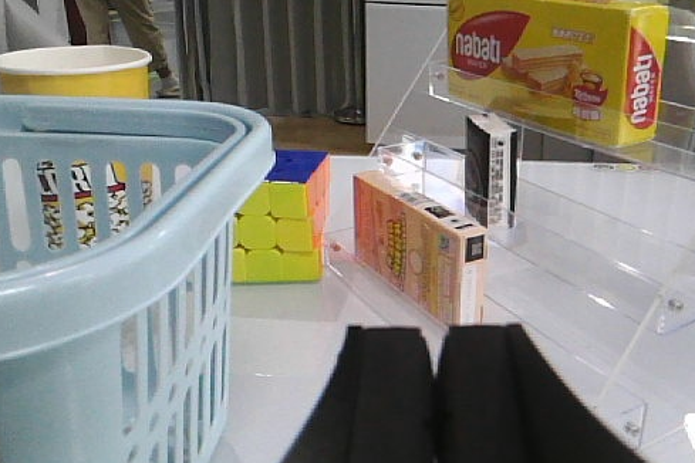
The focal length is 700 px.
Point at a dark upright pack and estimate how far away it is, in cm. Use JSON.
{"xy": [493, 168], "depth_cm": 49.2}
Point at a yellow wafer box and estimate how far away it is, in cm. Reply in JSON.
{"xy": [555, 56], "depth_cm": 49.1}
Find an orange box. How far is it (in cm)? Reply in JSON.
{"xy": [415, 244], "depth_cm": 51.9}
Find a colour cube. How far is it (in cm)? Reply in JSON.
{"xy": [286, 226], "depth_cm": 56.3}
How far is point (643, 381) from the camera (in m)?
0.468
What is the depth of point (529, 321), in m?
0.533
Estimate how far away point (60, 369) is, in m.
0.210
